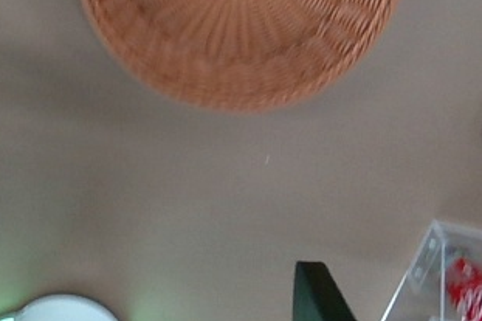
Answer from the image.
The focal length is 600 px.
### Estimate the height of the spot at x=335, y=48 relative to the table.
It's 39 millimeters up.

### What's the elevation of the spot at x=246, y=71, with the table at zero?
Its height is 26 millimeters.

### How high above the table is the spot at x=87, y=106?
It's 0 millimeters up.

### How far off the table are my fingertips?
The tips are 454 millimeters up.

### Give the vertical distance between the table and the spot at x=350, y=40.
Its height is 45 millimeters.

